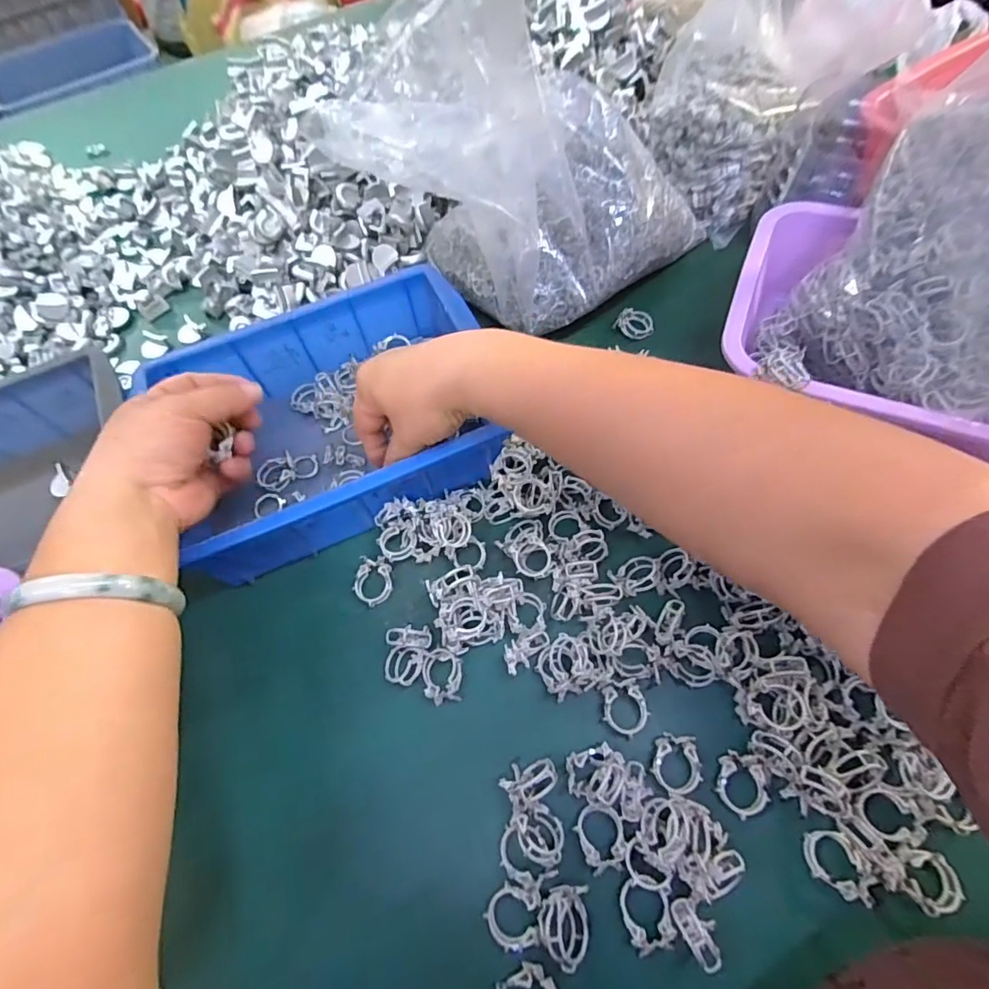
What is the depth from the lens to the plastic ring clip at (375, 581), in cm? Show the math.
Edge pixels: (372, 559), (372, 607)
Actual size parallel to the image plane ≈ 3.4 cm
Size in the image = 607 - 559 = 48 px
Focal length ≈ 510 px
Depth = focal length · actual size / size in the image = 510 · 3.4 / 48 = 36.1 cm
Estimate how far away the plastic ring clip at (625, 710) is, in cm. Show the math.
Edge pixels: (627, 683), (627, 737)
Actual size parallel to the image plane ≈ 3.3 cm
Size in the image = 737 - 683 = 54 px
Depth = focal length · actual size / size in the image = 510 · 3.3 / 54 = 31.2 cm
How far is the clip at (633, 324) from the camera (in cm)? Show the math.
Edge pixels: (613, 325), (653, 324)
Actual size parallel to the image plane ≈ 3.5 cm
Size in the image = √((653 - 613)² + (325 - 324)²) = 40 px
Depth = focal length · actual size / size in the image = 510 · 3.5 / 40 = 44.6 cm
